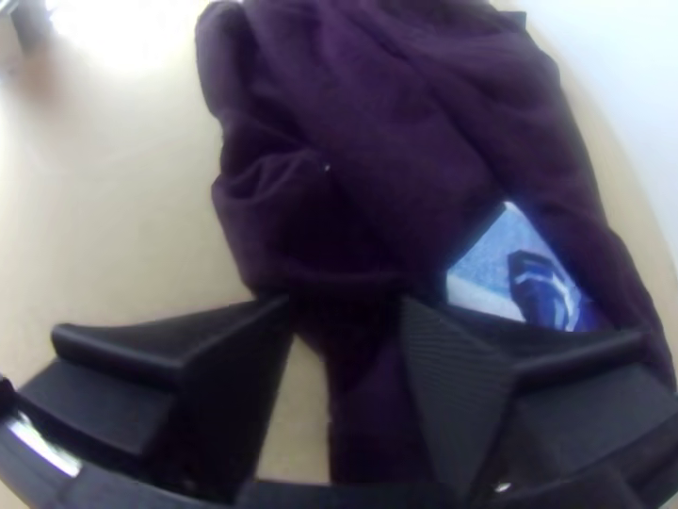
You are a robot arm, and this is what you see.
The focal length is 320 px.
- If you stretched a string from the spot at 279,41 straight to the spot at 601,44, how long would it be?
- 662 mm.
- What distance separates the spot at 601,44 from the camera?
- 370 mm.
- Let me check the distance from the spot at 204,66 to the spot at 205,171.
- 56 mm.
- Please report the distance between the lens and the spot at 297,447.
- 115 mm.
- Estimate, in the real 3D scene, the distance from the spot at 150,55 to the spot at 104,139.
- 78 mm.
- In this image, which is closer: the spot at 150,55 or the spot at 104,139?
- The spot at 104,139.
